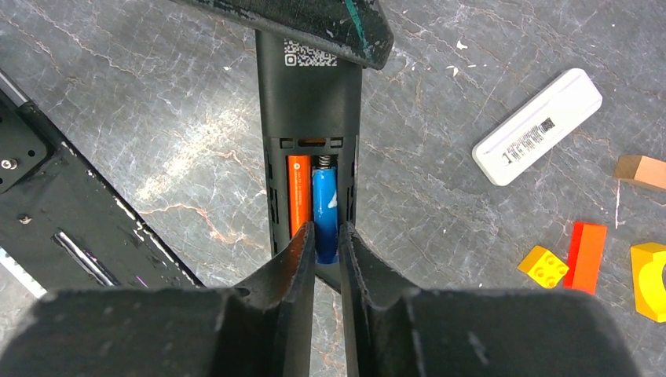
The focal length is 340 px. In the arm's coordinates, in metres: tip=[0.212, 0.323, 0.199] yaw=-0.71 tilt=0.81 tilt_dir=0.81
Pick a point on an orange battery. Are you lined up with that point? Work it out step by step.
Orange battery: at (299, 162)
Where the gripper would land if lowered straight down: (327, 227)
Error right in the picture ≈ -0.012 m
Error up in the picture ≈ 0.028 m
Picture right, in the arm's axes = (cos(yaw), sin(yaw)) = (cos(-0.71), sin(-0.71)) = (0.758, -0.652)
Picture up, in the arm's axes = (-sin(yaw), cos(yaw)) = (0.652, 0.758)
Move = error right × picture right + error up × picture up = -0.012 × (0.758, -0.652) + 0.028 × (0.652, 0.758) = (0.009, 0.029) m
New position = tip + move = (0.212, 0.323) + (0.009, 0.029) = (0.221, 0.352) m
Distance to move = √(0.009² + 0.029²) = 0.030 m
Lined up (within 0.02 m)? 0.030 ≥ 0.02, so no
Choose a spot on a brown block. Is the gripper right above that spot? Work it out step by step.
Brown block: at (639, 169)
Where the gripper would land if lowered straight down: (327, 227)
Error right in the picture ≈ 0.309 m
Error up in the picture ≈ 0.022 m
Picture right, in the arm's axes = (cos(yaw), sin(yaw)) = (cos(-0.71), sin(-0.71)) = (0.758, -0.652)
Picture up, in the arm's axes = (-sin(yaw), cos(yaw)) = (0.652, 0.758)
Move = error right × picture right + error up × picture up = 0.309 × (0.758, -0.652) + 0.022 × (0.652, 0.758) = (0.249, -0.185) m
New position = tip + move = (0.212, 0.323) + (0.249, -0.185) = (0.461, 0.138) m
Distance to move = √(0.249² + (-0.185)²) = 0.310 m
Lined up (within 0.02 m)? 0.310 ≥ 0.02, so no
